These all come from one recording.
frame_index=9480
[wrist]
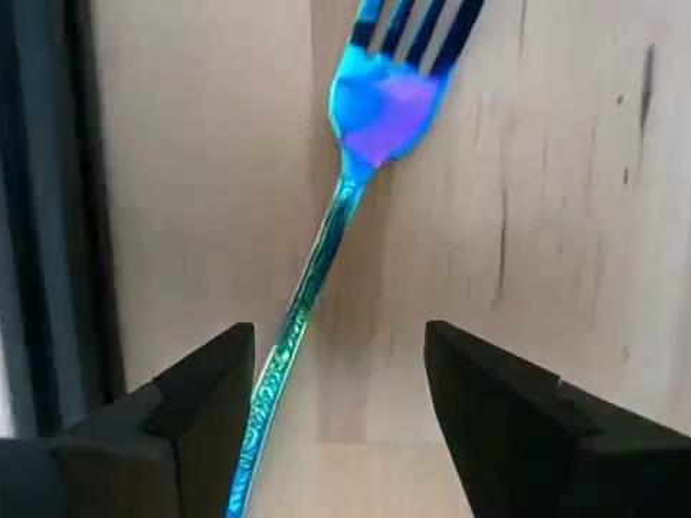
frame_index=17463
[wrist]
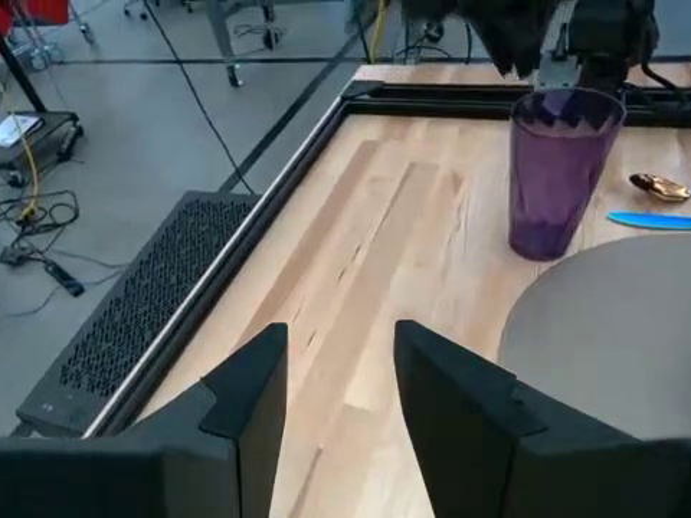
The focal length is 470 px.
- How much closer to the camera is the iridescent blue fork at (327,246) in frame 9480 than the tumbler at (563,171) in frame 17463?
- 0.304 m.
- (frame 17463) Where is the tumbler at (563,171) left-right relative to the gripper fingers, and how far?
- 0.223 m right.
